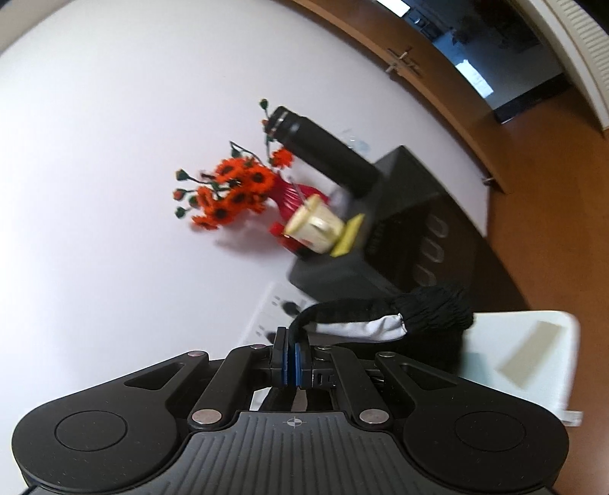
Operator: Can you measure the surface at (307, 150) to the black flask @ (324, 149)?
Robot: Approx. 3.2 centimetres.
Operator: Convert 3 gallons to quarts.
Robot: 3 gallons is 12 quarts.
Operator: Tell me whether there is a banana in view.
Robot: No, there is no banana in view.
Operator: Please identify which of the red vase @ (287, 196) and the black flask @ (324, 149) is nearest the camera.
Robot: The black flask.
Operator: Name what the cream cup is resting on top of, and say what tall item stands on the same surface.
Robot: On the black box-like unit, with the black flask
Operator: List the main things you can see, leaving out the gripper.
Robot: Black flask, orange-red flowers, red vase, cream cup, black box-like unit, wall socket panel, wooden door
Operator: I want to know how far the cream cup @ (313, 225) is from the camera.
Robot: Approx. 49.4 centimetres.
